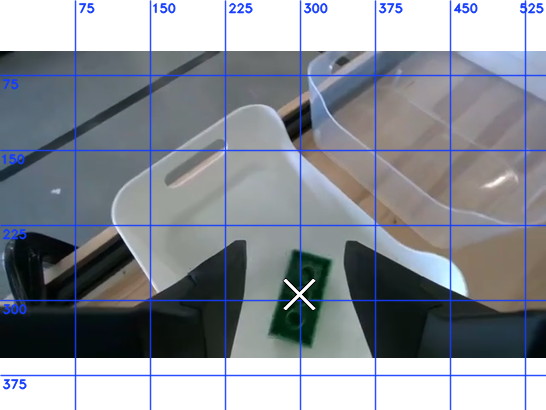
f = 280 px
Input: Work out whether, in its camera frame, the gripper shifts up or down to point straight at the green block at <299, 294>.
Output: down
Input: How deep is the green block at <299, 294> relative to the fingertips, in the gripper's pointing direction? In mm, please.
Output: about 78 millimeters
